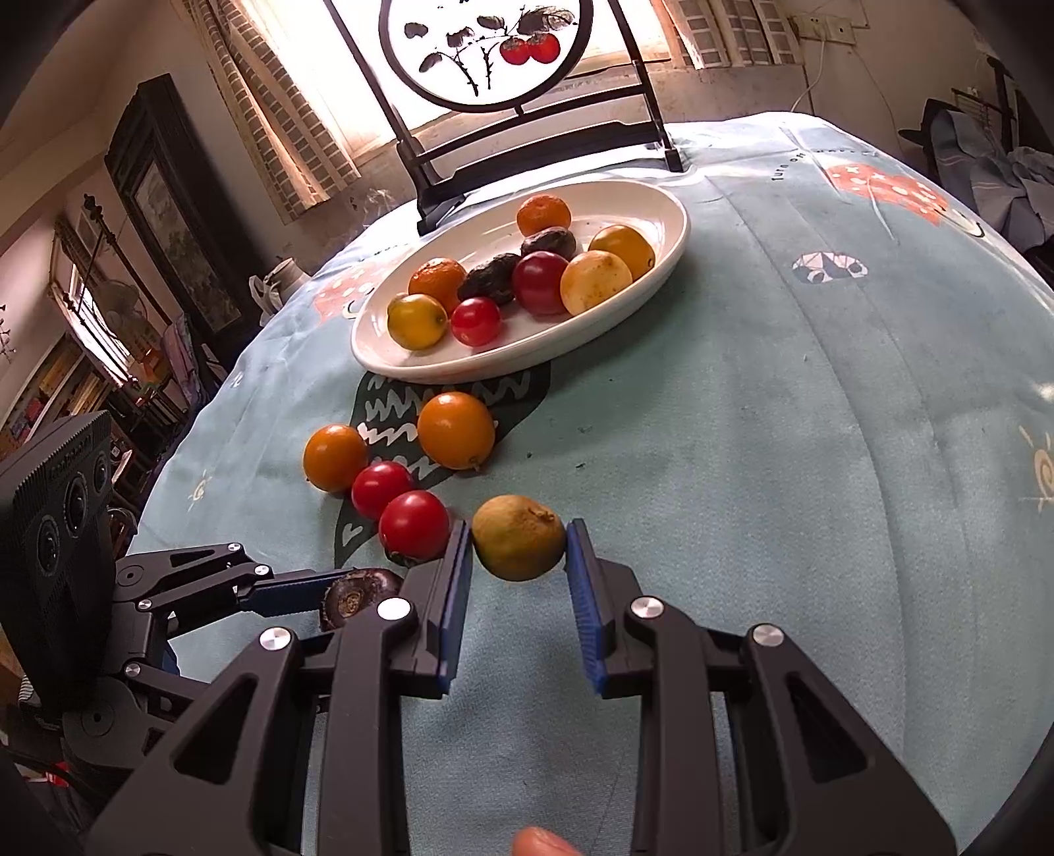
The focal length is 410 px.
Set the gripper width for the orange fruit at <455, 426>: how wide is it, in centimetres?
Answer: I'd say 3.7 centimetres.
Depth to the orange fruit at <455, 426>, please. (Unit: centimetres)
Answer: Around 17.6 centimetres.
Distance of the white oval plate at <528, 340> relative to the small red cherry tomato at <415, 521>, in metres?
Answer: I'd say 0.093 metres.
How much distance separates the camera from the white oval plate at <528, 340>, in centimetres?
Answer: It's roughly 18.0 centimetres from the lens.
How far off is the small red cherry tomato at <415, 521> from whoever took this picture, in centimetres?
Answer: Close to 15.4 centimetres.
